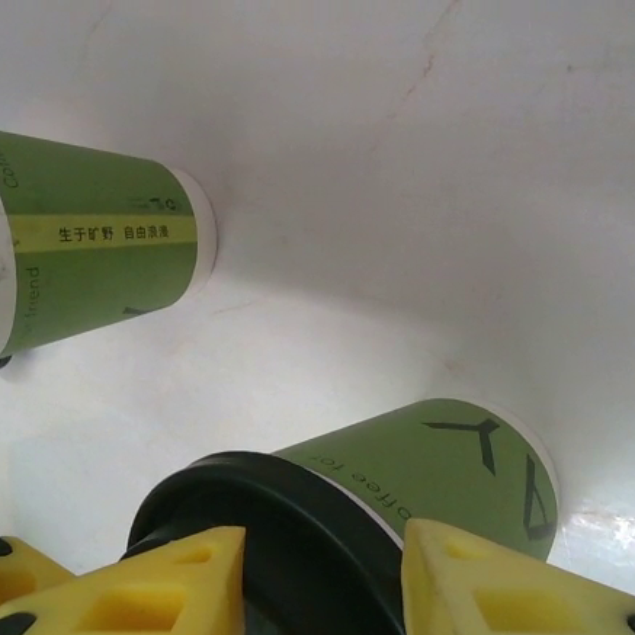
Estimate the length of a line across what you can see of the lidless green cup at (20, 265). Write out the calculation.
True size ≈ 7.5 cm
Edges: (1, 356), (48, 141)
Size in the image = √((48 − 1)² + (356 − 141)²) = 220 px
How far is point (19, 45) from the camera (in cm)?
31.3
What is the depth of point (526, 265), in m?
0.174
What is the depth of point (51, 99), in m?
0.305
